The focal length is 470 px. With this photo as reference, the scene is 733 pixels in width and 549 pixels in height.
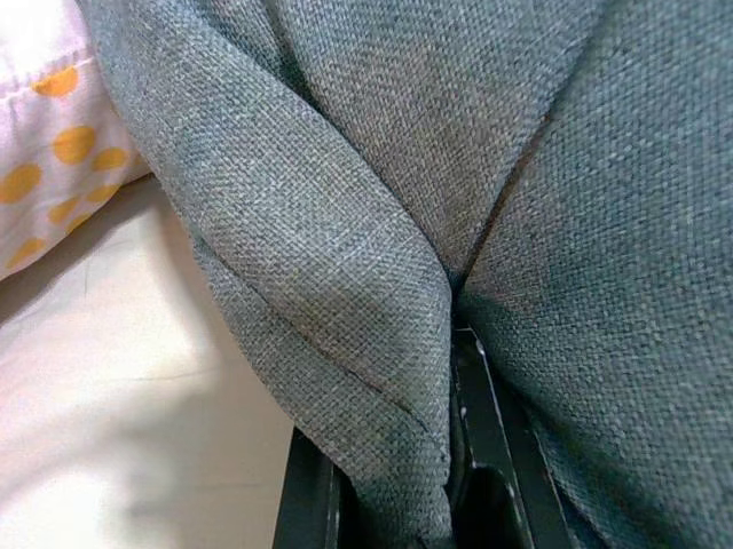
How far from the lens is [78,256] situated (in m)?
0.211

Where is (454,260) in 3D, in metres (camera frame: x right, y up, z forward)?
(0.013, 0.002, 0.073)

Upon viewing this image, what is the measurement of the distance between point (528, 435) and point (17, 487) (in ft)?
0.597

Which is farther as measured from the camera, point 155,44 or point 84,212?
point 84,212

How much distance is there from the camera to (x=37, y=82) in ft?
0.437

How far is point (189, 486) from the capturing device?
0.519ft

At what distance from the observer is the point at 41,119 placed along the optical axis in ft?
0.450

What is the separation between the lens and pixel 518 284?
2.67 inches

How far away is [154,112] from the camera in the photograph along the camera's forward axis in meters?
0.074

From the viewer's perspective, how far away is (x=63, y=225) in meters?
0.171

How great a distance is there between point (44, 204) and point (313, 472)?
148 mm

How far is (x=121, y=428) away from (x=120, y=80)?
0.450 feet

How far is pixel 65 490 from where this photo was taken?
0.161 m

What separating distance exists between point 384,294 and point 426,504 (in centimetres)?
2.9

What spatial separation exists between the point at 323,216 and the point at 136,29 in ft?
0.154

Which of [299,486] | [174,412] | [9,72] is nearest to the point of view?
[299,486]

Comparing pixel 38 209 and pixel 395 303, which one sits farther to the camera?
pixel 38 209

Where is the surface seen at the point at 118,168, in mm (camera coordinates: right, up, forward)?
(-94, 39, 172)

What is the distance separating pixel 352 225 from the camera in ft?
0.210

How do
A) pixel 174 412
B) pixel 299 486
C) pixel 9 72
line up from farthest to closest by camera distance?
pixel 174 412
pixel 9 72
pixel 299 486

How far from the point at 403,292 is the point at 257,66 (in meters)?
0.040

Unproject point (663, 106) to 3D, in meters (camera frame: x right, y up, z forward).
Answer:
(0.034, 0.019, 0.053)

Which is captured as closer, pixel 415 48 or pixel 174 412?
pixel 415 48
